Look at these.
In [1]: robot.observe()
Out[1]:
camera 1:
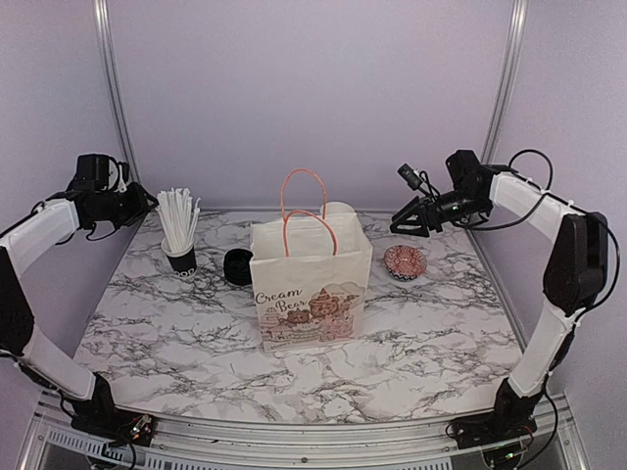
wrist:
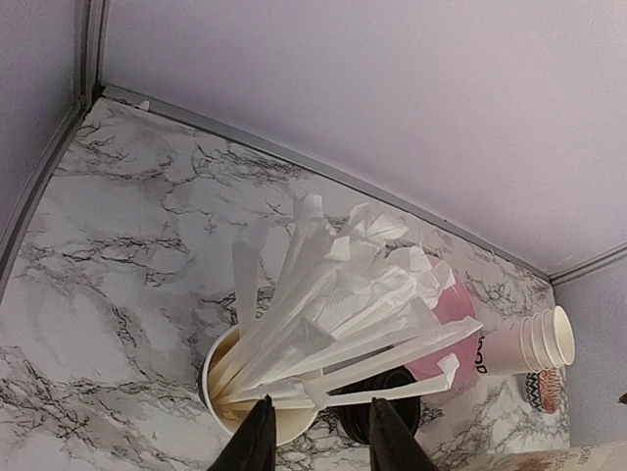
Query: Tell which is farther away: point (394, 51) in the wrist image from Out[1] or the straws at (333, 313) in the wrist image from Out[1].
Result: point (394, 51) in the wrist image from Out[1]
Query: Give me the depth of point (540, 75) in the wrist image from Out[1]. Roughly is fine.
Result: 0.32m
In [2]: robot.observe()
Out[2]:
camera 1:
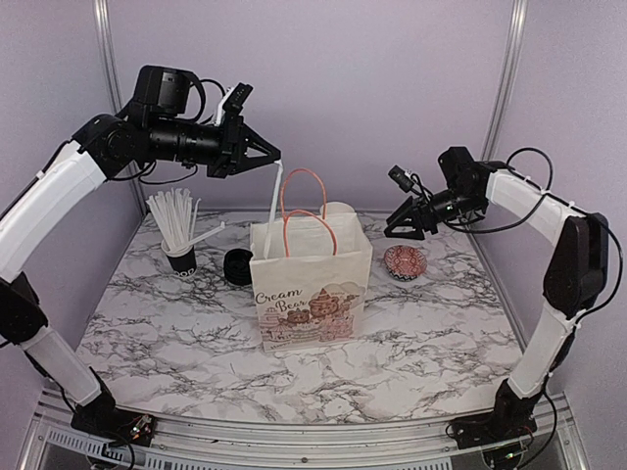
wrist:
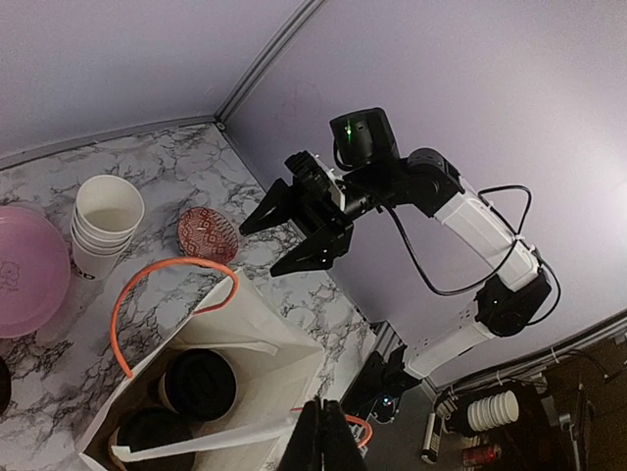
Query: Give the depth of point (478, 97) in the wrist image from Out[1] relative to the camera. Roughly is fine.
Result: 0.37m
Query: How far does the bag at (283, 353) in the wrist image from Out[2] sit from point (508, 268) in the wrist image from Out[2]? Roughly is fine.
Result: 0.31m
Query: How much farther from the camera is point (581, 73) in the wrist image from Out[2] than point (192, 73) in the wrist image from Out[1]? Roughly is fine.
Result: 0.10m
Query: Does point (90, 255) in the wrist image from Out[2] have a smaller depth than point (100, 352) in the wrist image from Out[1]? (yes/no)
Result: no
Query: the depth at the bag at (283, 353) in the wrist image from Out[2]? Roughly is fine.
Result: 0.33m
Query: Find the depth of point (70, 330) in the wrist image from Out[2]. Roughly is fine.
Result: 0.36m
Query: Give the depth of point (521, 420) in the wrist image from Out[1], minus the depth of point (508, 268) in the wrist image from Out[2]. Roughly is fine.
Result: 0.10m
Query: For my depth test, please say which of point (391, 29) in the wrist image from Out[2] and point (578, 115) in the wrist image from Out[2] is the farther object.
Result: point (391, 29) in the wrist image from Out[2]
